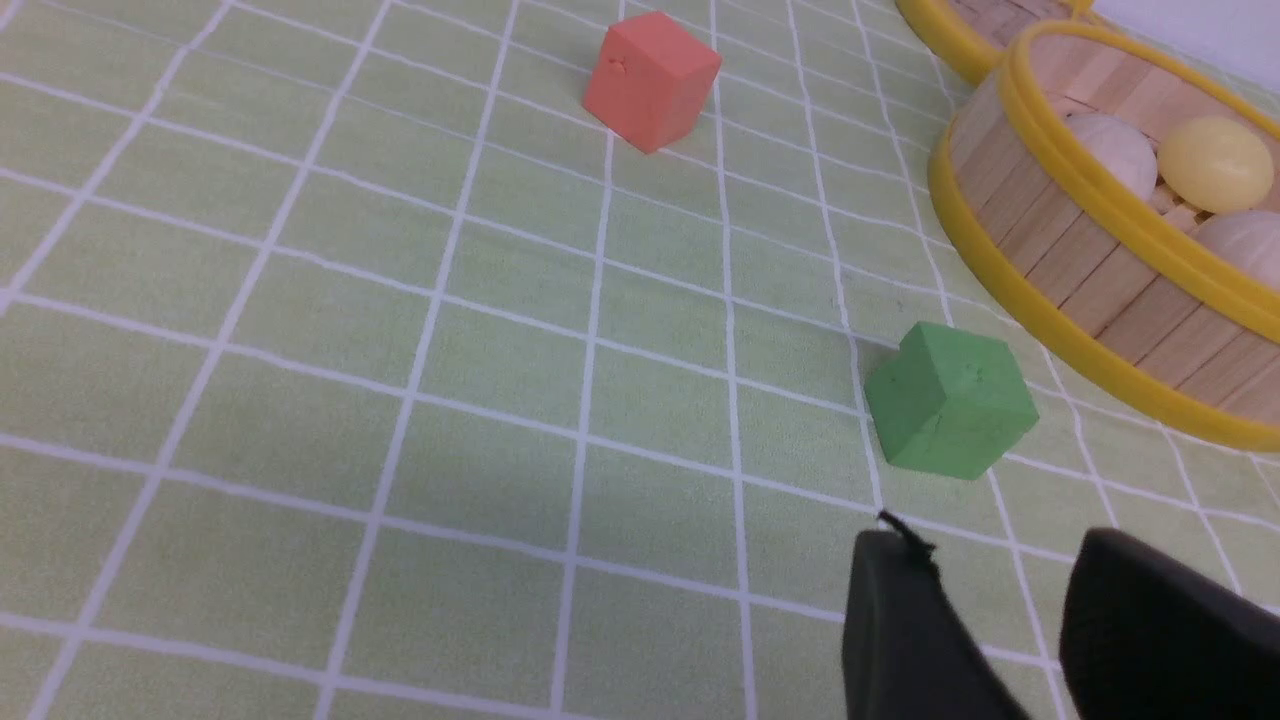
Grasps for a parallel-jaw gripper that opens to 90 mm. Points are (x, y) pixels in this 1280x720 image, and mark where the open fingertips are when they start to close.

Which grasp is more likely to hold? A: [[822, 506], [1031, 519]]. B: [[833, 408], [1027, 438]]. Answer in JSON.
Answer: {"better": "B", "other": "misses"}

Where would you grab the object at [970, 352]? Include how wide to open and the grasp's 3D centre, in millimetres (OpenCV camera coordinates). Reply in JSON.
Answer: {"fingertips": [[880, 325], [989, 525]], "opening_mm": 83, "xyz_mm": [95, 15, 301]}

